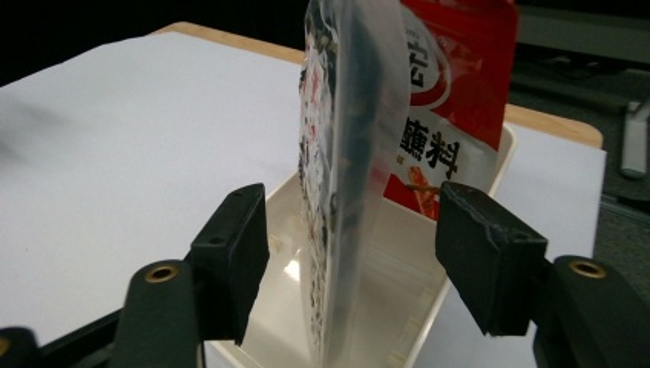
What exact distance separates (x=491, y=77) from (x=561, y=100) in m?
1.84

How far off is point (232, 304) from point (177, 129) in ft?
1.29

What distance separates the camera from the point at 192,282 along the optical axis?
6.4 centimetres

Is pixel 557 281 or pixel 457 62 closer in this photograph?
pixel 557 281

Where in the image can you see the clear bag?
(345, 154)

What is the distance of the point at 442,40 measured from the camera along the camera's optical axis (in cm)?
15.8

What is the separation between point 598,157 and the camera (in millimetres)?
350

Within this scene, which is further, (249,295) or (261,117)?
(261,117)

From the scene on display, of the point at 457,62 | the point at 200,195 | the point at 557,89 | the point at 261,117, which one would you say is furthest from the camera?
the point at 557,89

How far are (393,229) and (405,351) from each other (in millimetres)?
85

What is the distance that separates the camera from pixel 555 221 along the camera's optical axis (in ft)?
0.97

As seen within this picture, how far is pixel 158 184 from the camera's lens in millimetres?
348

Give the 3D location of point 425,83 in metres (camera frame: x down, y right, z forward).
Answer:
(-0.058, 0.058, 0.189)

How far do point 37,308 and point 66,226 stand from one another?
8.3 centimetres

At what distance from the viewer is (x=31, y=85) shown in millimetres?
506

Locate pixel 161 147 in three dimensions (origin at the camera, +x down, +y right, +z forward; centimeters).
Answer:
(-4.4, -19.1, 39.1)

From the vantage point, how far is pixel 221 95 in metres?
0.47

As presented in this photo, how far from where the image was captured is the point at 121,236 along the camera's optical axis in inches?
11.93
